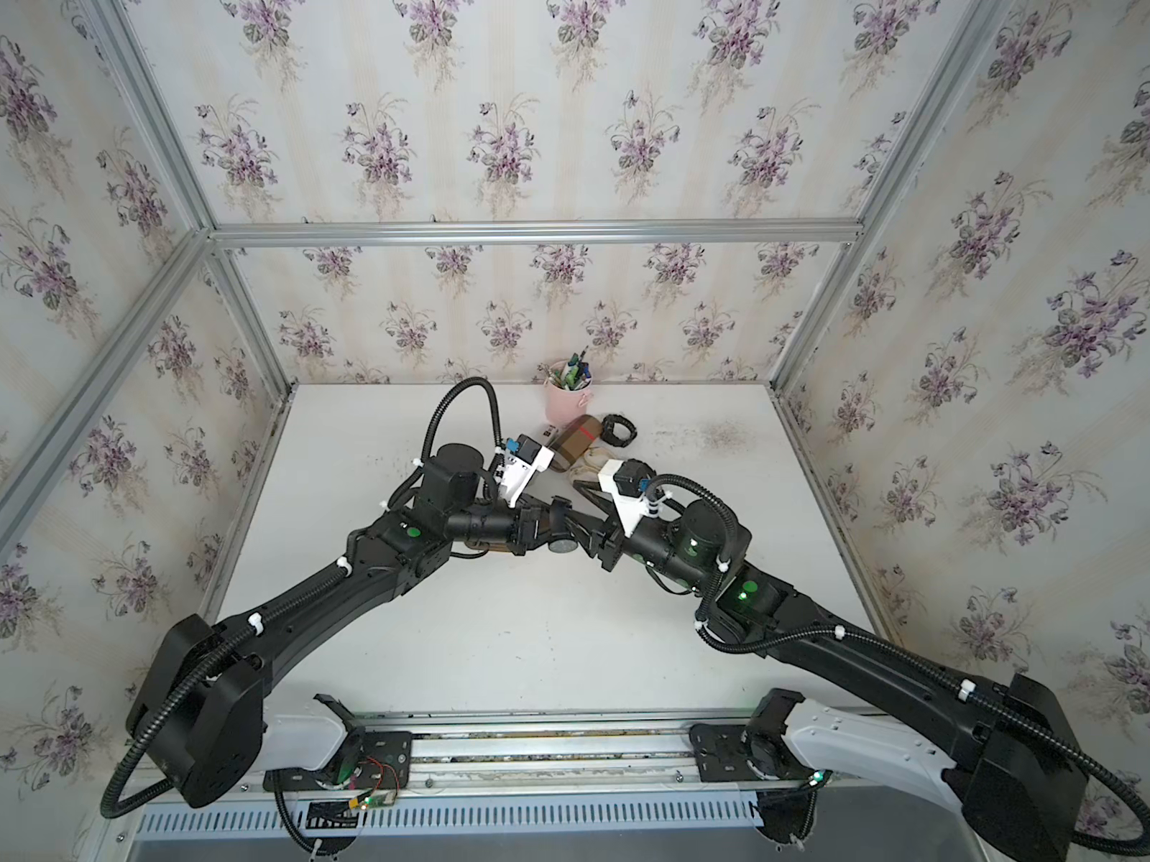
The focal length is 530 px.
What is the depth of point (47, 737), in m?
0.639
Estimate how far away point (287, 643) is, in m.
0.449
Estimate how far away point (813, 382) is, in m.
1.161
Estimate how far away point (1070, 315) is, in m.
0.642
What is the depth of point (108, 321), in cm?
74.0
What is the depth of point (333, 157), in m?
0.877
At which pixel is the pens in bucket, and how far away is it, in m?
(576, 374), 1.072 m
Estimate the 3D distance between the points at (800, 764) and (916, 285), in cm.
76.6
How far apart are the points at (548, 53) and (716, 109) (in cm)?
28.4
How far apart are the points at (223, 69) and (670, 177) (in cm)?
72.5
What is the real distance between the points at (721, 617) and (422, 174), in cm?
82.7
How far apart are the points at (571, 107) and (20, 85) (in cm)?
71.1
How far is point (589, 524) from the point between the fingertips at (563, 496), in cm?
7.4
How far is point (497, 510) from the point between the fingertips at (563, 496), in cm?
9.3
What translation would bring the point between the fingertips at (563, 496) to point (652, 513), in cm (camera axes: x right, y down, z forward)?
9.5, 1.0, -8.9
